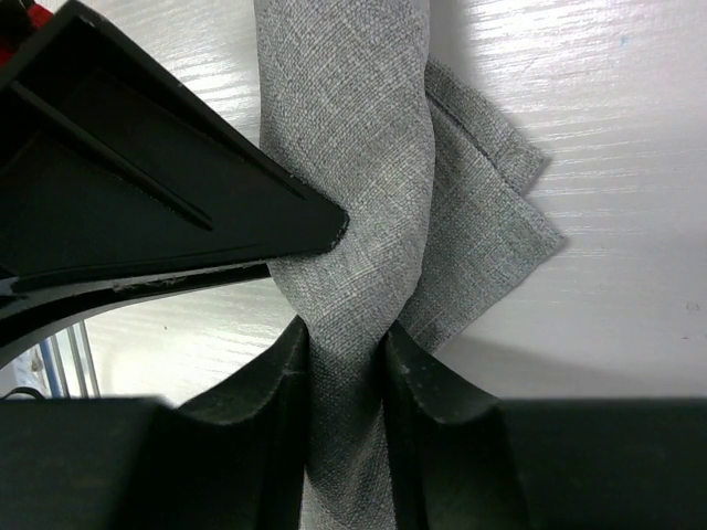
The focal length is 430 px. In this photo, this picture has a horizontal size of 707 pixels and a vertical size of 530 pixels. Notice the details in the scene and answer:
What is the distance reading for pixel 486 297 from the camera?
0.431 feet

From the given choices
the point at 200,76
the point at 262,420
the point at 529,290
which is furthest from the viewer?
the point at 200,76

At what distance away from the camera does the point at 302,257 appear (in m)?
0.126

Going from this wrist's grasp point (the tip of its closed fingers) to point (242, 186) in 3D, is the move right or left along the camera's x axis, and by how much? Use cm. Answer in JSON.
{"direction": "left", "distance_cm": 2.6}

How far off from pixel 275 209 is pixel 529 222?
7.0cm

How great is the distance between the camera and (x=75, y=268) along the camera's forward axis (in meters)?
0.094

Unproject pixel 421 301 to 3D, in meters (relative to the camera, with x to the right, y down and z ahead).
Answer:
(0.023, 0.012, 0.142)

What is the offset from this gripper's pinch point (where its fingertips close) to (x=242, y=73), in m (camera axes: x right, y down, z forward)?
(-0.040, -0.095, 0.015)

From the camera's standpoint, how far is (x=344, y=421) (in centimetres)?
11.6

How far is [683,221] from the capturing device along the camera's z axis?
3.98 inches

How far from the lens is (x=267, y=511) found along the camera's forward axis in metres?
0.083

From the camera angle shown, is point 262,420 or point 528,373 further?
point 528,373

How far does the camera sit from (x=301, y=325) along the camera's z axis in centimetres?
13.3

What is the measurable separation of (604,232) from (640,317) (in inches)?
0.93

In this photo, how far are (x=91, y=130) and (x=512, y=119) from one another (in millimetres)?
107

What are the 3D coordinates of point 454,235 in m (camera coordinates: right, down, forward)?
(0.032, -0.009, 0.133)

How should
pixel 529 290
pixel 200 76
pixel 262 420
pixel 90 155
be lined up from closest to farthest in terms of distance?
pixel 262 420 → pixel 90 155 → pixel 529 290 → pixel 200 76

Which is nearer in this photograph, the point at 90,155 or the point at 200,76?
the point at 90,155

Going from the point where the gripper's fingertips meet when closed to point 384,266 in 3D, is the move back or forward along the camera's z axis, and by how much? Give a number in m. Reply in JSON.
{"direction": "back", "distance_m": 0.038}

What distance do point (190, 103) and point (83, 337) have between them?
0.249 meters

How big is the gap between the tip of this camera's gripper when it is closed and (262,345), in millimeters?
59

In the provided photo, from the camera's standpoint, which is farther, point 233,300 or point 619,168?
point 233,300

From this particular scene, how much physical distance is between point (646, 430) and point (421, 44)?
0.352 feet

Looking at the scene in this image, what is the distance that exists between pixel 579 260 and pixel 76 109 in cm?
13.2

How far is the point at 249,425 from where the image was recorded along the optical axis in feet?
0.226

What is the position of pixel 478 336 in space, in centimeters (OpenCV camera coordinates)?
(4.0, 2.2, 13.5)

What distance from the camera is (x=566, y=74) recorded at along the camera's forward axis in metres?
0.107
